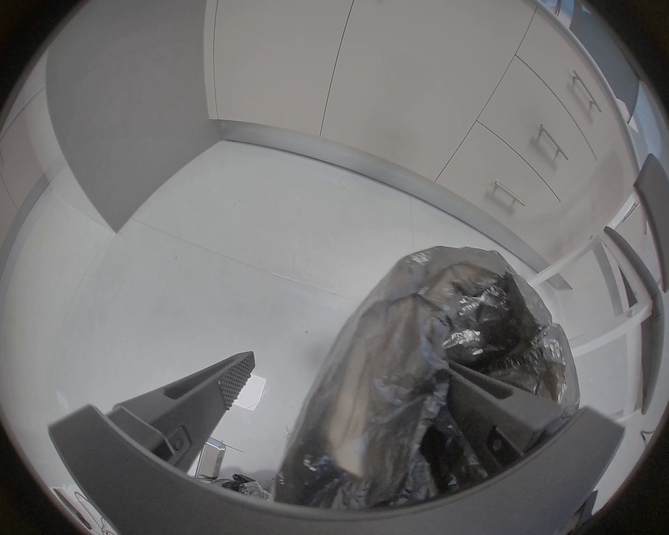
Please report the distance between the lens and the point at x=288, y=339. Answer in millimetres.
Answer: 290 mm
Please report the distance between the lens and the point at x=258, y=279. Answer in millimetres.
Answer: 331 mm
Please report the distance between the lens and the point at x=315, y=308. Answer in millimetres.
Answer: 329 mm
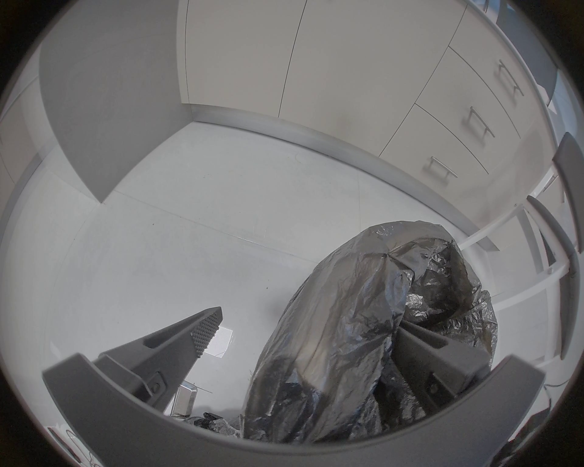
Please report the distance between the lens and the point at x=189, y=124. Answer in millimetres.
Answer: 537 mm
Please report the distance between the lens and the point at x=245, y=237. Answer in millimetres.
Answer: 349 mm
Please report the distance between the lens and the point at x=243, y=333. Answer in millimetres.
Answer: 249 mm
